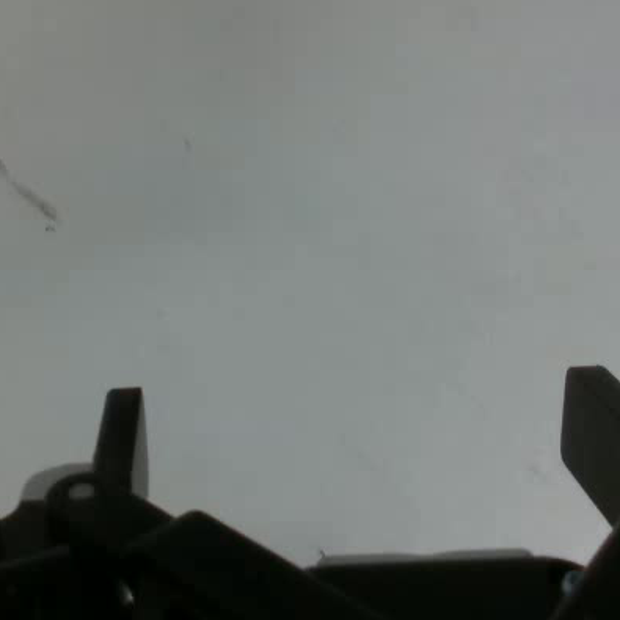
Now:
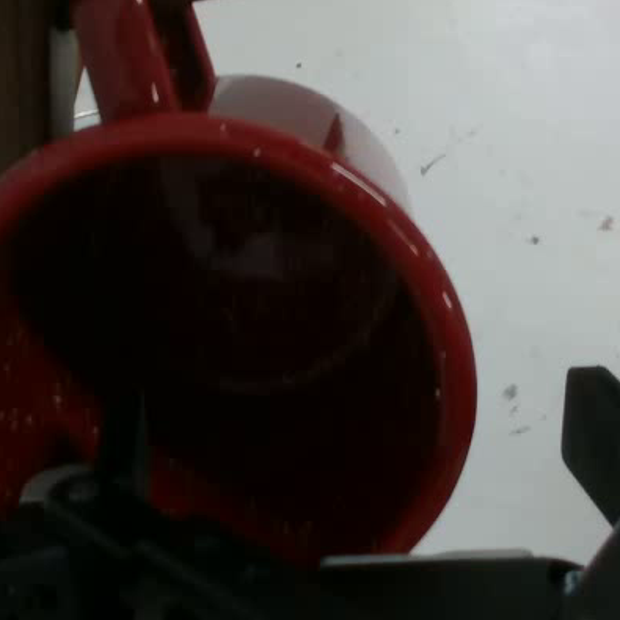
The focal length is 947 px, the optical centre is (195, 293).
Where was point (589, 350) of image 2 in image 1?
out of view
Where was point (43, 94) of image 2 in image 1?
out of view
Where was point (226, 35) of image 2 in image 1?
out of view
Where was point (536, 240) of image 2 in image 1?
out of view
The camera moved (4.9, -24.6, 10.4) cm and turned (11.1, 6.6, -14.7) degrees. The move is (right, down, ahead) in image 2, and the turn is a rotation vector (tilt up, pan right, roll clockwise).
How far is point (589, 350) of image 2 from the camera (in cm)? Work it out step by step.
Same point in image 1: out of view, so can't triangulate
Estimated depth ≈ 48.3 cm
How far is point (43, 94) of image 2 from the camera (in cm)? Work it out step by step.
Same point in image 1: out of view, so can't triangulate
Estimated depth ≈ 19.0 cm
